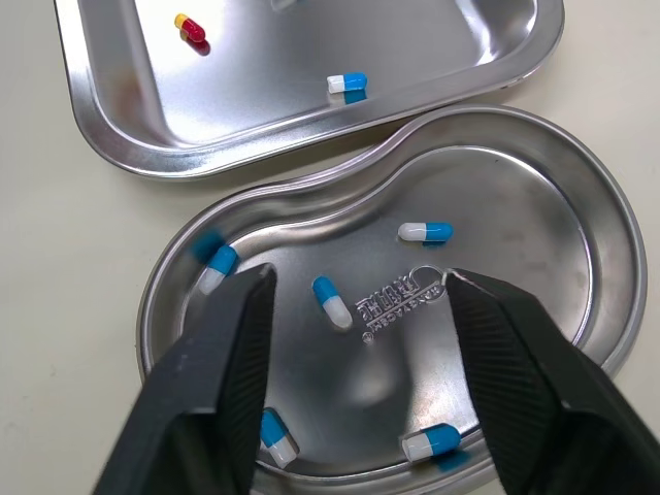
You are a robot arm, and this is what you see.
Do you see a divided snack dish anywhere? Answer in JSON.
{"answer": false}
